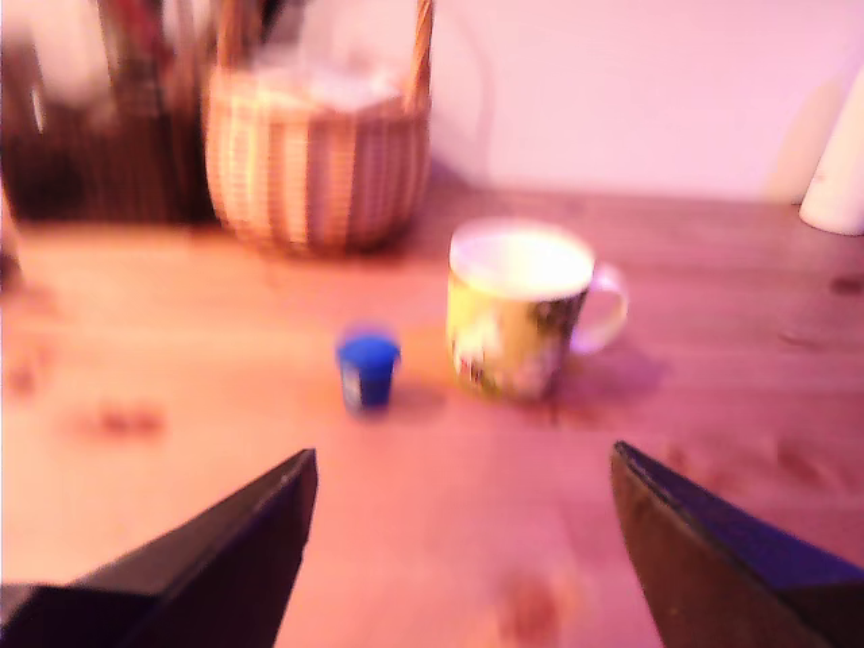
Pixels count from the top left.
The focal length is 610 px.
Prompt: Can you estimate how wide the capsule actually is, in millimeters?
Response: My estimate is 29 millimetres.

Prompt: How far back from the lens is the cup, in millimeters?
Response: Around 319 millimetres.

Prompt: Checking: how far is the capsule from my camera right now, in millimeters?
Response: About 314 millimetres.

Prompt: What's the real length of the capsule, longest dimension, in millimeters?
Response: Roughly 45 millimetres at its longest.

